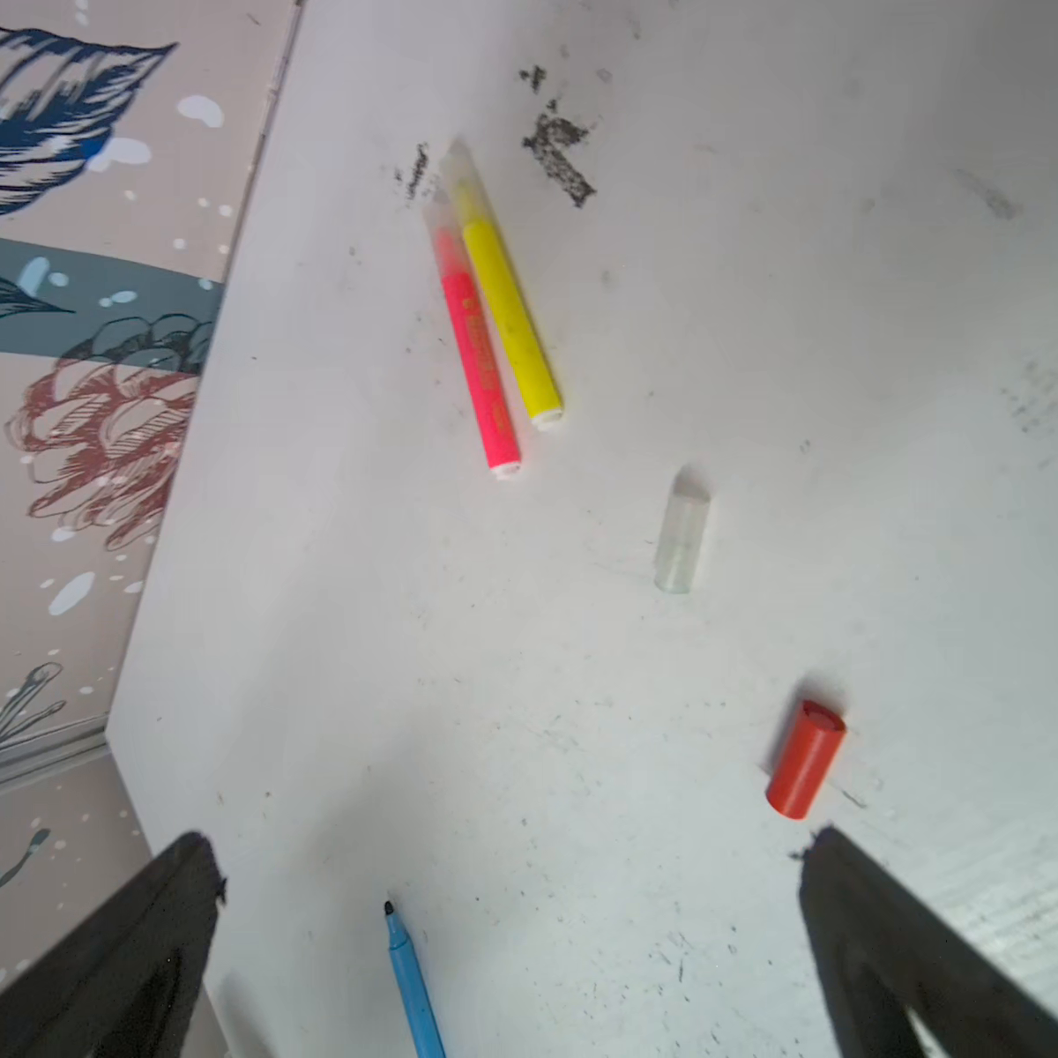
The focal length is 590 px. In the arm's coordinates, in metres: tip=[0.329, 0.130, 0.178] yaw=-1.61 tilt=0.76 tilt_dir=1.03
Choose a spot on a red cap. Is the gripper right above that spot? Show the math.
Red cap: pixel (815, 740)
Going straight down, the gripper lands at: (799, 621)
Error right in the image ≈ 0.010 m
Error up in the image ≈ -0.037 m
Image right, in the arm's axes = (cos(yaw), sin(yaw)) = (cos(-1.61), sin(-1.61)) = (-0.039, -0.999)
Image up, in the arm's axes = (-sin(yaw), cos(yaw)) = (0.999, -0.039)
Move = error right * image right + error up * image up = 0.010 * (-0.039, -0.999) + (-0.037) * (0.999, -0.039) = (-0.037, -0.009) m
Goal = tip + move = (0.329, 0.130) + (-0.037, -0.009) = (0.292, 0.121) m
Length of the move = sqrt((-0.037)^2 + (-0.009)^2) = 0.038 m
Lined up (within 0.02 m)? 0.038 >= 0.02, so no
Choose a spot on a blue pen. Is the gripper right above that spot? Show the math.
Blue pen: pixel (421, 1023)
Going straight down, the gripper lands at: (799, 621)
Error right in the image ≈ -0.210 m
Error up in the image ≈ -0.292 m
Image right, in the arm's axes = (cos(yaw), sin(yaw)) = (cos(-1.61), sin(-1.61)) = (-0.039, -0.999)
Image up, in the arm's axes = (-sin(yaw), cos(yaw)) = (0.999, -0.039)
Move = error right * image right + error up * image up = -0.210 * (-0.039, -0.999) + (-0.292) * (0.999, -0.039) = (-0.284, 0.221) m
Goal = tip + move = (0.329, 0.130) + (-0.284, 0.221) = (0.045, 0.351) m
Length of the move = sqrt((-0.284)^2 + 0.221^2) = 0.360 m
Lined up (within 0.02 m)? 0.360 >= 0.02, so no
